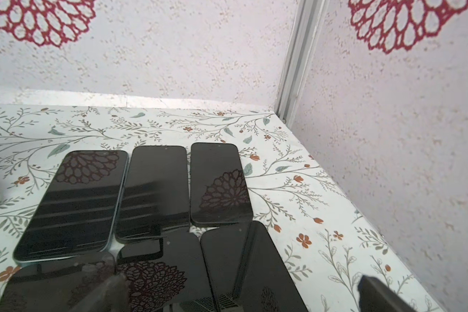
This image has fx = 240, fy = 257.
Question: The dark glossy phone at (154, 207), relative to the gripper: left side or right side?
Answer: Left.

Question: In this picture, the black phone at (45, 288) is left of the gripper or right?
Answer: Left.

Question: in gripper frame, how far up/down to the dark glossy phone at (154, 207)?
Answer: Down 8.1cm.

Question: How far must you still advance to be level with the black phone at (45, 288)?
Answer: Approximately 5.7cm.

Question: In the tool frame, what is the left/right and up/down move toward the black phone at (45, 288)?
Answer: Left 14.6cm, down 7.8cm.

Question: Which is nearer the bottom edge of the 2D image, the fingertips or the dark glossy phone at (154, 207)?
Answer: The fingertips.

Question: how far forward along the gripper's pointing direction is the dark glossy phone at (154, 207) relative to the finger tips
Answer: Approximately 14.9cm.

